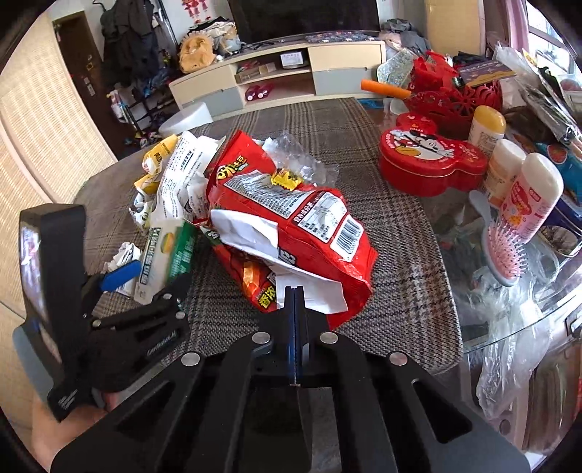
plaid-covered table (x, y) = (393, 291)
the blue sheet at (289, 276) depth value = No blue sheet in view.
